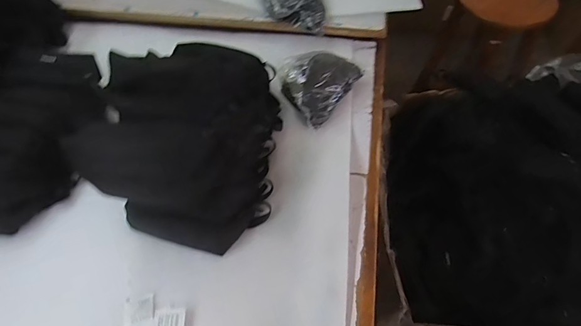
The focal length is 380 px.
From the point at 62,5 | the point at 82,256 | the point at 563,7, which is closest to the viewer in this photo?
the point at 82,256

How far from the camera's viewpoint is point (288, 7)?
0.72 meters

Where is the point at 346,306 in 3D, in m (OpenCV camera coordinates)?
(0.074, 0.189, 0.497)

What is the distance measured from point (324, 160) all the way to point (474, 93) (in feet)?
1.51

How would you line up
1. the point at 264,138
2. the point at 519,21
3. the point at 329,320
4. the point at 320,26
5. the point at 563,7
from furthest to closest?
1. the point at 563,7
2. the point at 519,21
3. the point at 320,26
4. the point at 264,138
5. the point at 329,320

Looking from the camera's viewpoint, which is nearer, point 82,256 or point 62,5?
point 82,256

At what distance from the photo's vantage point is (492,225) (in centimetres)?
83.9

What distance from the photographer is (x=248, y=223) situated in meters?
0.55

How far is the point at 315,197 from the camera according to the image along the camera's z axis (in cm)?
57.3

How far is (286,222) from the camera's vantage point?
557 mm

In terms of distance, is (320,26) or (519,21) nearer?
(320,26)

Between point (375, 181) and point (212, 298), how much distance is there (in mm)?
307

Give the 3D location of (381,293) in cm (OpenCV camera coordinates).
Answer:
(16.9, 24.2, 69.8)

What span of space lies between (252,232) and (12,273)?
0.34 meters

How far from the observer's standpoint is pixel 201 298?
1.681 feet

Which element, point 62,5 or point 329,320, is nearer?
point 329,320

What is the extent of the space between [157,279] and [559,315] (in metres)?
0.72

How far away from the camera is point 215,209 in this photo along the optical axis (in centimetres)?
50.3

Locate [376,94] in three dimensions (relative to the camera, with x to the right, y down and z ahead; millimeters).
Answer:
(162, -129, 714)

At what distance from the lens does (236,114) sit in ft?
1.70

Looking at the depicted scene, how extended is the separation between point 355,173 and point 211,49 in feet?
1.06

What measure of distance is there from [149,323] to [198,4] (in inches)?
24.58

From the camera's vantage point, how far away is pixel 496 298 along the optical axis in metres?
0.76
